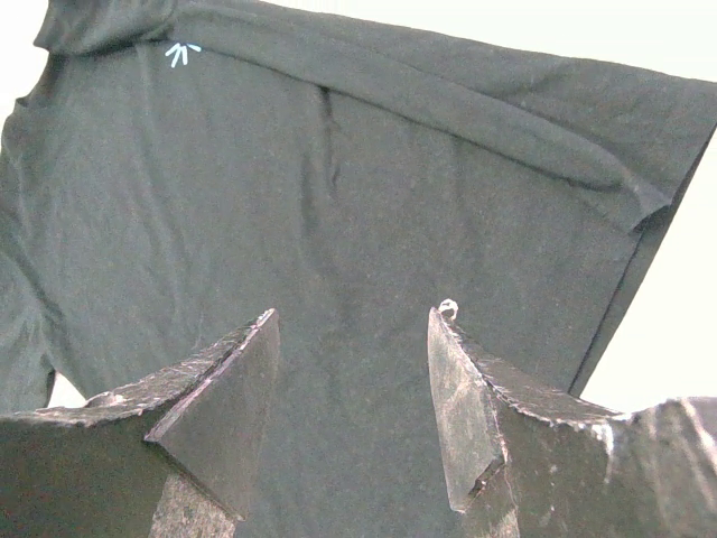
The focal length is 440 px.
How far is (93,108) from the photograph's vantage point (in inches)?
19.28

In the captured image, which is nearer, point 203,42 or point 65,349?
point 203,42

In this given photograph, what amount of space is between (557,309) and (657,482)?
23.8 cm

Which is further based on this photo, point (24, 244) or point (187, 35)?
point (24, 244)

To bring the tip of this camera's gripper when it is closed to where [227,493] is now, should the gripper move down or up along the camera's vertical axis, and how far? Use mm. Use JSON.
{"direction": "down", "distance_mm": 31}

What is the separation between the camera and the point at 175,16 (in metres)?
0.423

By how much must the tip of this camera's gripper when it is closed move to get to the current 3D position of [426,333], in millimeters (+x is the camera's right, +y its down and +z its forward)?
(44, 25, 139)

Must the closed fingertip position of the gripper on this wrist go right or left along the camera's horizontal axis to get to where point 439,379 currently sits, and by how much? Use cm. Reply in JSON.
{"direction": "right", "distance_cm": 2.5}

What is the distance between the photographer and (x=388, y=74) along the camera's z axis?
1.051 ft

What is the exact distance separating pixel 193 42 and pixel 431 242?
318 mm

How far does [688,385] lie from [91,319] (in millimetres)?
491

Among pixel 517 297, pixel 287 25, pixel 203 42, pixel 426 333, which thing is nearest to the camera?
pixel 517 297

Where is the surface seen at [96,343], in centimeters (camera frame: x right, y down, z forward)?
(-26.5, 7.5, 42.8)

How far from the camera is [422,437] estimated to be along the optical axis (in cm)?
27.9

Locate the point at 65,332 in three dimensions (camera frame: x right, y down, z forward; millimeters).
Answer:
(-312, 68, 450)

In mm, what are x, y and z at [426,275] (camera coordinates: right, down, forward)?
(39, 6, 293)

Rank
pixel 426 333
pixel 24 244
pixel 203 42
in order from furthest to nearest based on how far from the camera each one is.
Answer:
1. pixel 24 244
2. pixel 203 42
3. pixel 426 333

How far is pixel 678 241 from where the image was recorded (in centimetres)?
23.7

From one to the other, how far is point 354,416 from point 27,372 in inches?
15.74

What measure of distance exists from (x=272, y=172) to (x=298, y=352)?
14.8 centimetres

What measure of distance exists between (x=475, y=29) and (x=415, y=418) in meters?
0.268

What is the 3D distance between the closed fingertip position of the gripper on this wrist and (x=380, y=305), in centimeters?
15.6

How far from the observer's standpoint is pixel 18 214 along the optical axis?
20.71 inches

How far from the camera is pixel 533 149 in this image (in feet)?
0.844

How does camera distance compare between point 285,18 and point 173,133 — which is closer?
point 285,18

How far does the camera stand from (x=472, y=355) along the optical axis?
0.102m

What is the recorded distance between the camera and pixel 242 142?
0.381 metres
